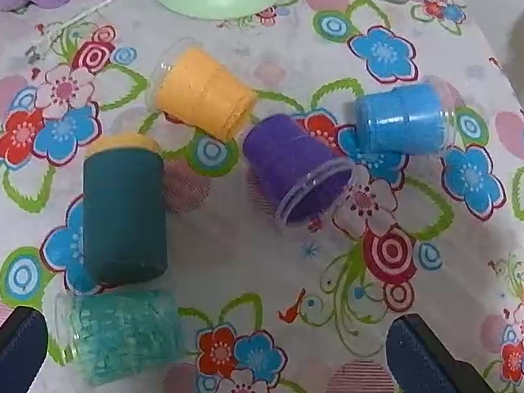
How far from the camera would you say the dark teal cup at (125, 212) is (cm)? Roughly 29.6 cm.
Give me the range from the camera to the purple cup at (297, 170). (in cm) The depth is 28.5 cm.
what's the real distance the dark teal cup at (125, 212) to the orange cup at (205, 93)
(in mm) Around 120 mm.
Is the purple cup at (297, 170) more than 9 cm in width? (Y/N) N
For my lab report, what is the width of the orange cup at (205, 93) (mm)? Around 81 mm across.
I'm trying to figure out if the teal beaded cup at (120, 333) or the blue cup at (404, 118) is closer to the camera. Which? Should be the teal beaded cup.
